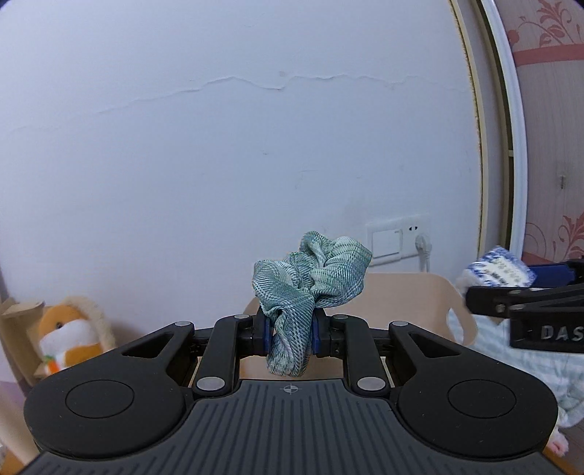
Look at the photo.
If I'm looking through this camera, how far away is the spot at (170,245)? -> 426mm
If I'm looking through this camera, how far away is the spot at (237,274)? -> 471mm
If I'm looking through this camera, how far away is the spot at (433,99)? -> 500mm
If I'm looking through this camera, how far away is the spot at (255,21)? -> 366mm
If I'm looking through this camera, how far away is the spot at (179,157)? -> 397mm
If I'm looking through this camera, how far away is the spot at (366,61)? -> 439mm
